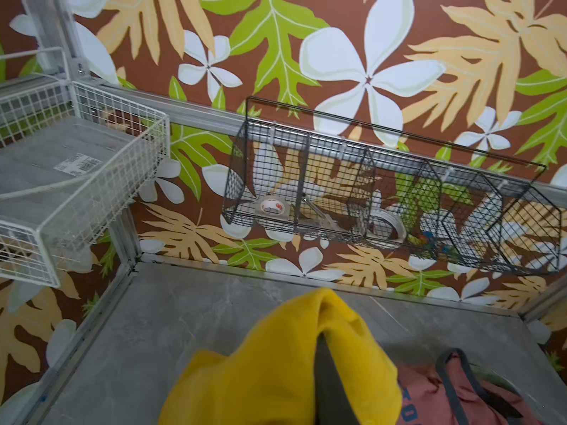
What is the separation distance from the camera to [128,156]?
353 mm

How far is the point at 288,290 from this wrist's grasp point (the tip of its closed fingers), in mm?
576

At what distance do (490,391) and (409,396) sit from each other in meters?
0.164

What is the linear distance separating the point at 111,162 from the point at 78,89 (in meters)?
0.185

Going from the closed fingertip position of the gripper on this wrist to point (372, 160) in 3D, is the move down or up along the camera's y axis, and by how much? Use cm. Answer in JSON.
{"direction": "up", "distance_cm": 13.3}

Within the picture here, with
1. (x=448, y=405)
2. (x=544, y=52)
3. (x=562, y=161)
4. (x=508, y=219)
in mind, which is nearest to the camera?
(x=544, y=52)

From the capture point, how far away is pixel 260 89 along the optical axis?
40.6 centimetres

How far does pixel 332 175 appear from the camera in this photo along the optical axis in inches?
19.32

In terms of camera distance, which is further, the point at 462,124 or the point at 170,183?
the point at 170,183

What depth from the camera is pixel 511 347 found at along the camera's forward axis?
1.991ft

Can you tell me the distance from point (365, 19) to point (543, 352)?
914 mm

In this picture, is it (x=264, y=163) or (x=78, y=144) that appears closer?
(x=78, y=144)

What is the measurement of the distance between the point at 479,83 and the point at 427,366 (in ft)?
1.680

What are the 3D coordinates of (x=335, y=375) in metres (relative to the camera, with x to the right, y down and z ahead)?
(0.015, 0.044, 0.068)

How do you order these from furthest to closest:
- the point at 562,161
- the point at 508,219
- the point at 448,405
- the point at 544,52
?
the point at 508,219
the point at 562,161
the point at 448,405
the point at 544,52

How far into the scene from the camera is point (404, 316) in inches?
25.05

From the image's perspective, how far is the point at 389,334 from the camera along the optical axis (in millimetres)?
593

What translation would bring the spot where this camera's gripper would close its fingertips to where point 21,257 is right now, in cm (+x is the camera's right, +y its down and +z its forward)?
(-27.2, -0.7, 17.2)

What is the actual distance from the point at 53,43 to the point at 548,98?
79.1cm

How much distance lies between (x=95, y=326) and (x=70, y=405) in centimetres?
13.2

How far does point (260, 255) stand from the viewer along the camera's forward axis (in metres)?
0.671

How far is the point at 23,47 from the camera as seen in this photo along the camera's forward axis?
0.359 meters

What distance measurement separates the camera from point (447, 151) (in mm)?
434

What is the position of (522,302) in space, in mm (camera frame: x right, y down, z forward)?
(758, 268, 695)

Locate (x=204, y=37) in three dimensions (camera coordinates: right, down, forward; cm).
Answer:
(-11.9, -25.1, 37.3)

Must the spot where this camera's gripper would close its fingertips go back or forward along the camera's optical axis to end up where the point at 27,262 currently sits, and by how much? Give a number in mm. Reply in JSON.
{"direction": "forward", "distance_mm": 173}

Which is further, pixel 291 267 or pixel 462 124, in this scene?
pixel 291 267
